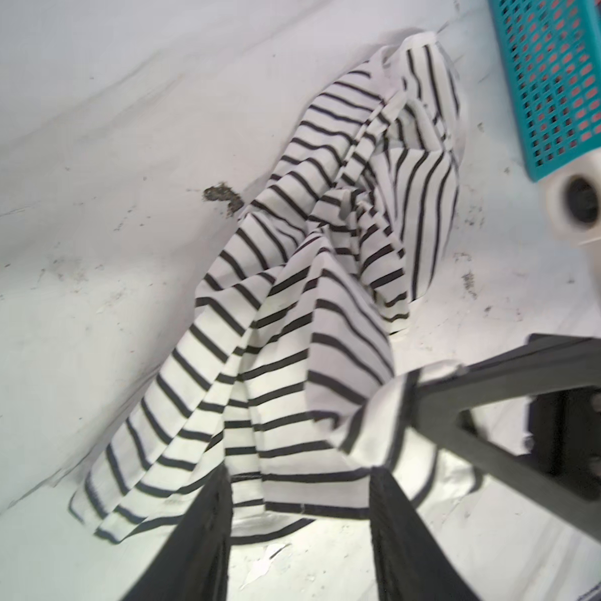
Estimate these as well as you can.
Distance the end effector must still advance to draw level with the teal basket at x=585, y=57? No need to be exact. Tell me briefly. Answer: Estimated 31 cm.
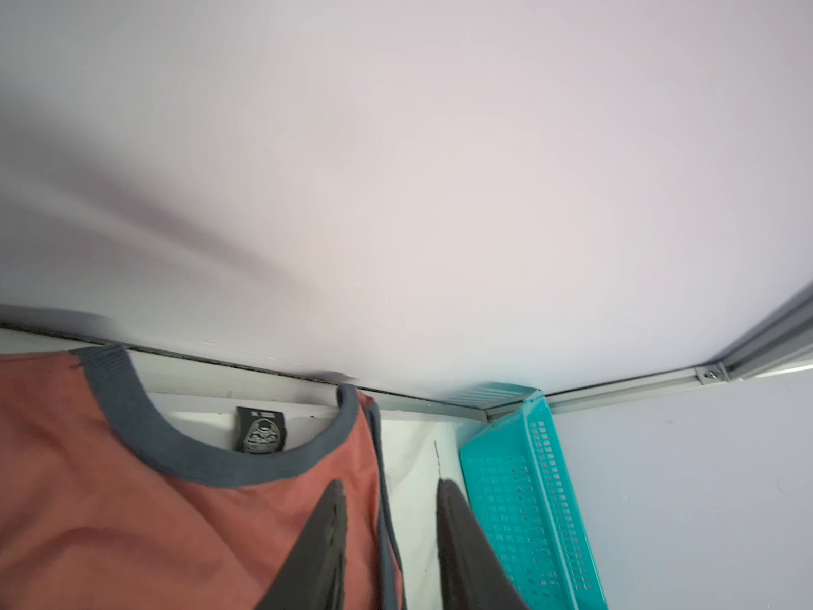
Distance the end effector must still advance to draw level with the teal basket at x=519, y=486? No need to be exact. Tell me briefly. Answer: Estimated 21 cm.
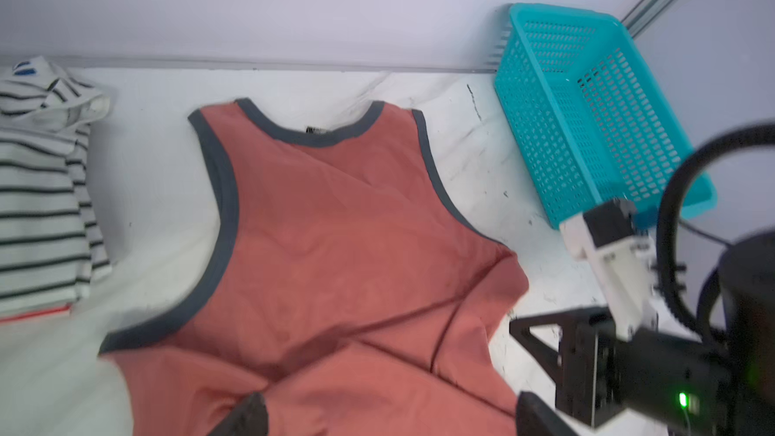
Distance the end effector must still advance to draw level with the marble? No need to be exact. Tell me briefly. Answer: Estimated 9 cm.
